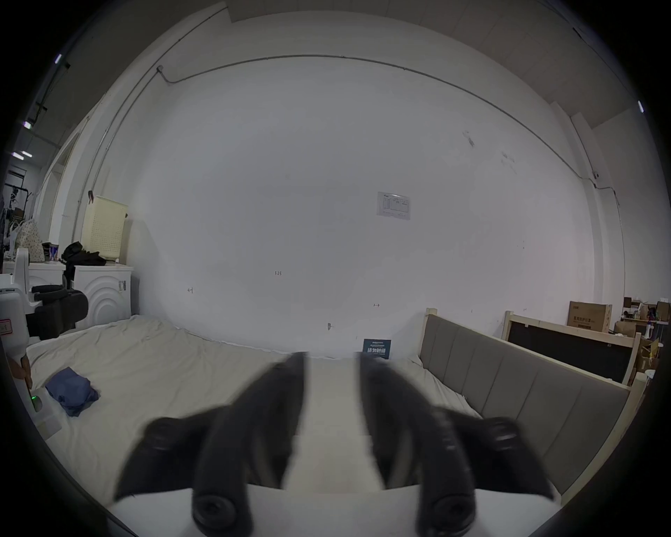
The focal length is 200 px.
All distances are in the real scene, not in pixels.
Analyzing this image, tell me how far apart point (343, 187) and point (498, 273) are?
133.9cm

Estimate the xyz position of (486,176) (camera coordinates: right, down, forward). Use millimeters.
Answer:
(1280, -785, 1239)

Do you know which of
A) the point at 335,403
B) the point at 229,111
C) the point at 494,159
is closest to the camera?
the point at 335,403

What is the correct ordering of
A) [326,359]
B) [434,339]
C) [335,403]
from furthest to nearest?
[326,359] > [434,339] > [335,403]

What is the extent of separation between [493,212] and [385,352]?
4.503ft

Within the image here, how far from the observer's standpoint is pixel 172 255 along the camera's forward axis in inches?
44.08

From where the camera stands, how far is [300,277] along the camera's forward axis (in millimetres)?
1154

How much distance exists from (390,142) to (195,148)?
1524 mm

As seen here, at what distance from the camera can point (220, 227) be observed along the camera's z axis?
1.136 metres

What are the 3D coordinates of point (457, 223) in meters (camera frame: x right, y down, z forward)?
(0.860, -0.324, 1.209)

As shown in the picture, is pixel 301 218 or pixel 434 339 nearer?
pixel 434 339

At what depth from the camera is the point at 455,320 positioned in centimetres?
118.6

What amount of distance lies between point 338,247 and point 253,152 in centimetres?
90.0

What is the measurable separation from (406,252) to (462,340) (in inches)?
25.22

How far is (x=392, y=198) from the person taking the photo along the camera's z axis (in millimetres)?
1193

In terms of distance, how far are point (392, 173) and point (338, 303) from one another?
92.2 centimetres

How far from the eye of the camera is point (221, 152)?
114.2 centimetres

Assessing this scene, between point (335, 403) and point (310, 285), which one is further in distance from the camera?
point (310, 285)

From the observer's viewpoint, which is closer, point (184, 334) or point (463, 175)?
point (184, 334)

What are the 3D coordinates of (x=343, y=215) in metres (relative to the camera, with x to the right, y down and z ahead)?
(0.043, -0.323, 1.175)

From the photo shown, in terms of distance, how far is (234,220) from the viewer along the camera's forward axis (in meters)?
1.141

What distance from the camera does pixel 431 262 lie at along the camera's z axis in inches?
46.96

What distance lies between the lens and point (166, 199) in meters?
1.124
